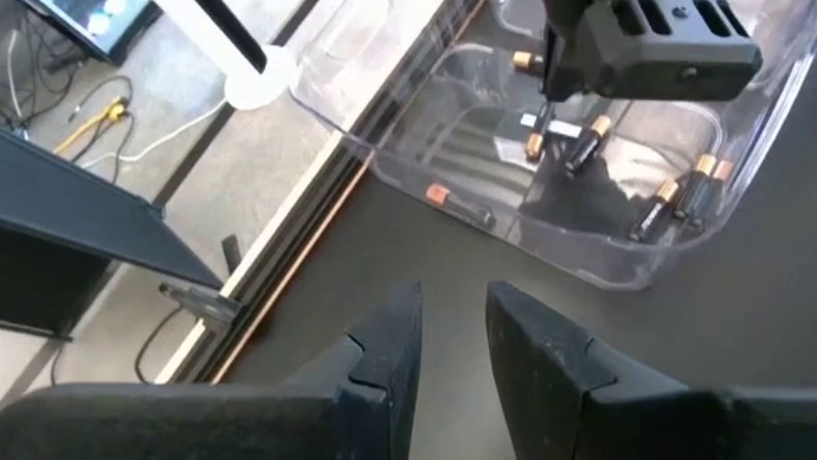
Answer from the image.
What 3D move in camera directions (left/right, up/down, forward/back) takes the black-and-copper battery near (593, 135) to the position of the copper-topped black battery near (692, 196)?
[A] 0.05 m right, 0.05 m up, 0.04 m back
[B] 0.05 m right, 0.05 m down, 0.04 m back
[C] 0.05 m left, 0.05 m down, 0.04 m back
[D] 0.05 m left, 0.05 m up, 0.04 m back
[B] 0.05 m right, 0.05 m down, 0.04 m back
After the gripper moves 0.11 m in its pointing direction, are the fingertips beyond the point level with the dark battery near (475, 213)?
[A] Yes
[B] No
[B] No
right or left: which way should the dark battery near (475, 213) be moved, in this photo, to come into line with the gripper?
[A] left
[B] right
[A] left
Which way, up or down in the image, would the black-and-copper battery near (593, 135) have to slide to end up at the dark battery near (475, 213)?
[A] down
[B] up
[A] down
